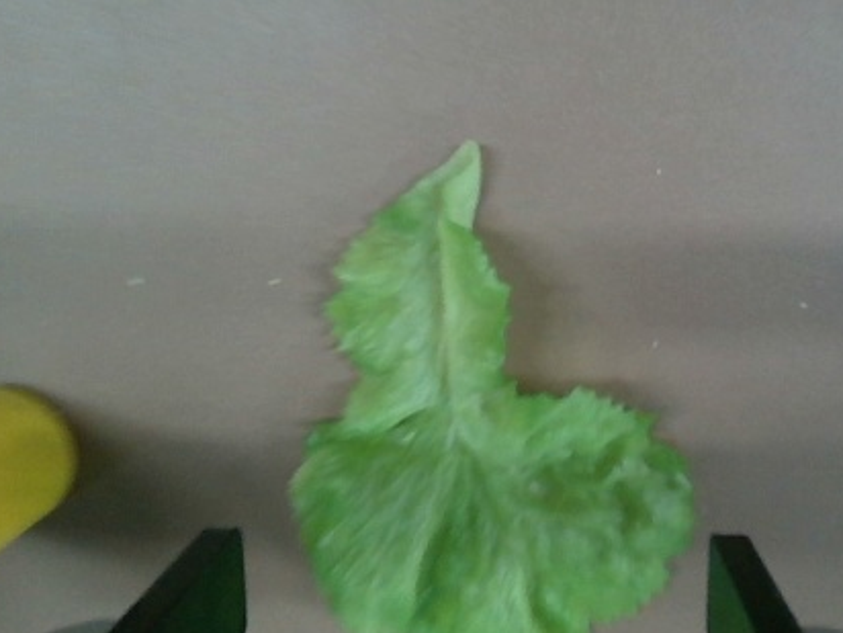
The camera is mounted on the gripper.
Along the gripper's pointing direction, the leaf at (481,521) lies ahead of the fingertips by 0.081 m.
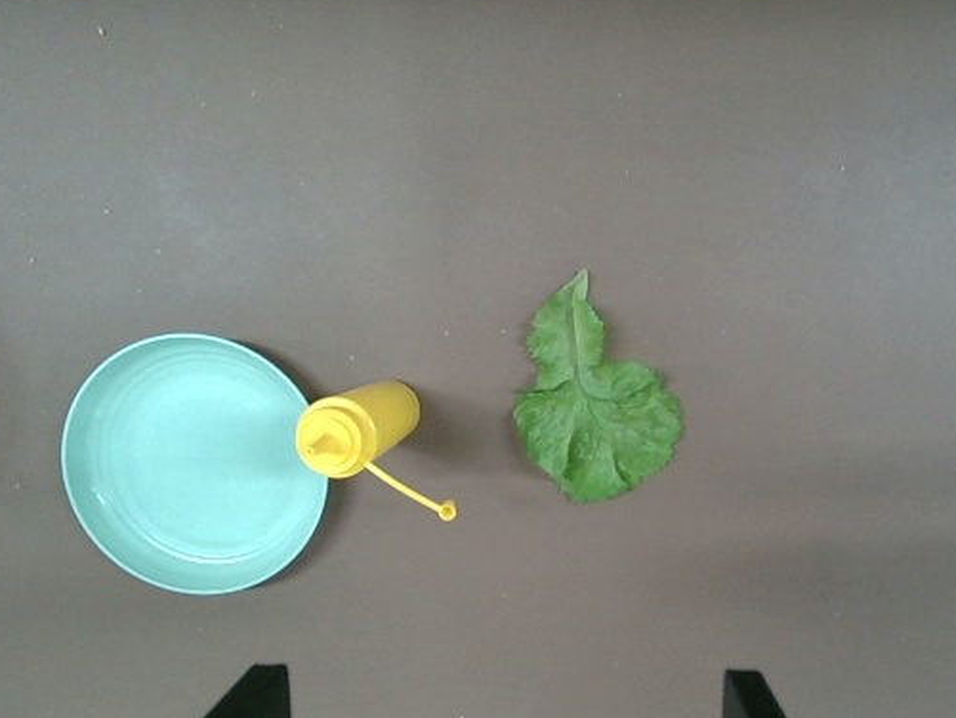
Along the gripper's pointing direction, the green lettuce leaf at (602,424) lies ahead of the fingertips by 0.397 m.
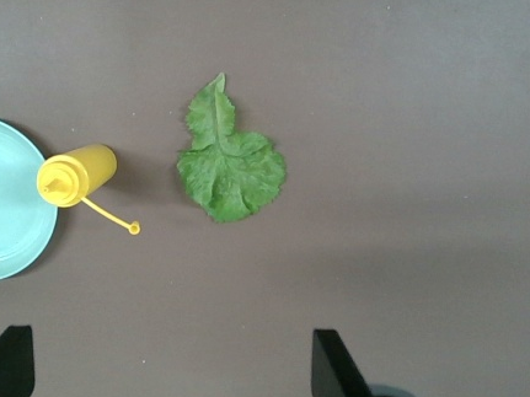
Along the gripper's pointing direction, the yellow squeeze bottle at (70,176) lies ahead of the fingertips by 0.255 m.
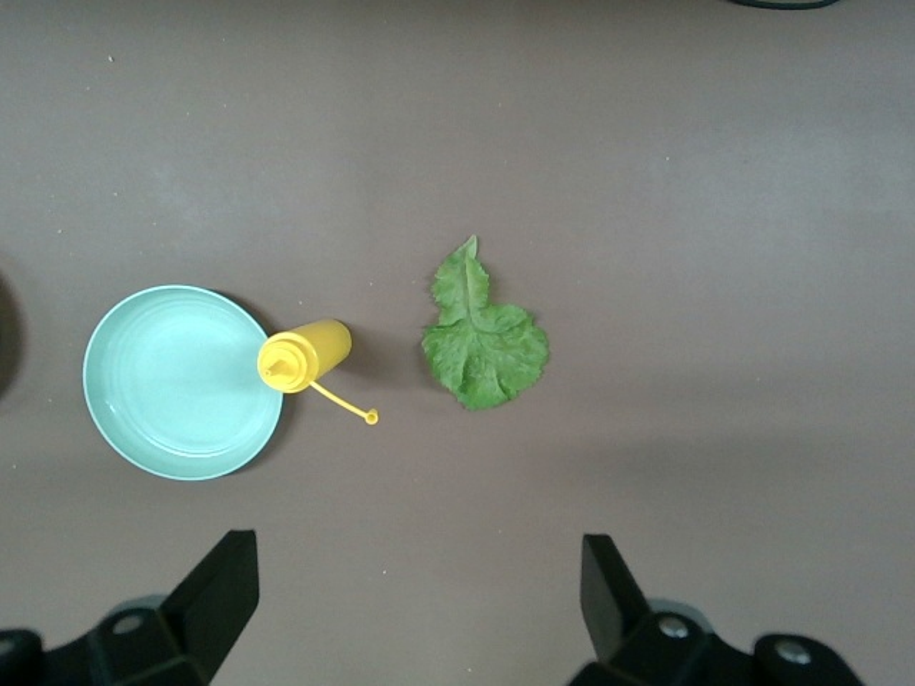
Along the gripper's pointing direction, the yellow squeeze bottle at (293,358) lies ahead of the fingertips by 0.253 m.
